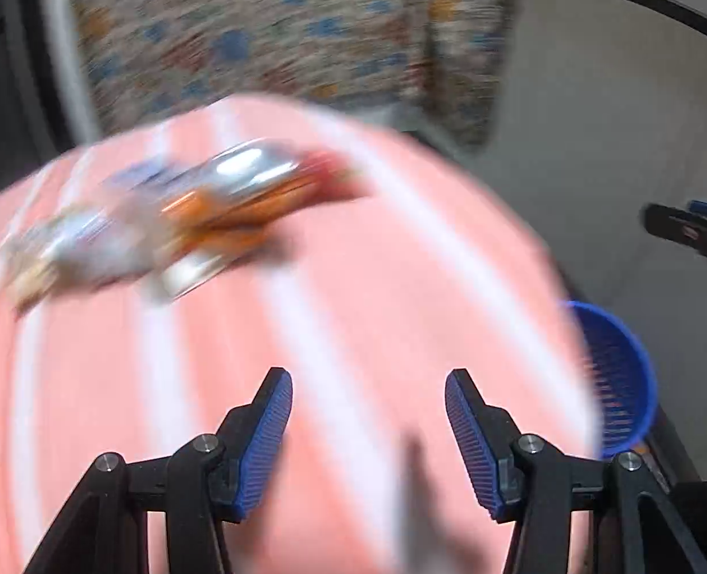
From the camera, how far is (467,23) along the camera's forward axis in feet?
2.22

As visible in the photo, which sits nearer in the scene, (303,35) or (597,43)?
(597,43)

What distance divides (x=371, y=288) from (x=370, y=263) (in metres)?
0.02

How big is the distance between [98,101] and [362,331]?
102.6 cm

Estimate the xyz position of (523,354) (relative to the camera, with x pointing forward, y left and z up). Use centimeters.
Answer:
(18.0, -9.6, -3.9)

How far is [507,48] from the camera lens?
25.39 inches

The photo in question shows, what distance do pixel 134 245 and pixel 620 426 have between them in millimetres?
643

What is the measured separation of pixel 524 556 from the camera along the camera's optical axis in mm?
43

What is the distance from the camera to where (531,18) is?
0.53 m

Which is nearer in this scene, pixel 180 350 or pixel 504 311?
pixel 180 350

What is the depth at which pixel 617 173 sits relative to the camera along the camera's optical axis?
1.645 feet

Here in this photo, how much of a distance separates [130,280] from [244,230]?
0.09 meters

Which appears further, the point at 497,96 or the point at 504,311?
the point at 497,96

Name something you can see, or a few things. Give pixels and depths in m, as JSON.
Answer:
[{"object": "pink-striped table", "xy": [315, 343], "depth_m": 0.185}, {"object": "blue basket", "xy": [619, 383], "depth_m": 0.447}]

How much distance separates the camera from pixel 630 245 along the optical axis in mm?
517

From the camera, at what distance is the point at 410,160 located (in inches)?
11.94

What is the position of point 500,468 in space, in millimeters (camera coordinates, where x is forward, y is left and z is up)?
(68, -34, -42)

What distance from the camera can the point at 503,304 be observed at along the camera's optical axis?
7.92 inches
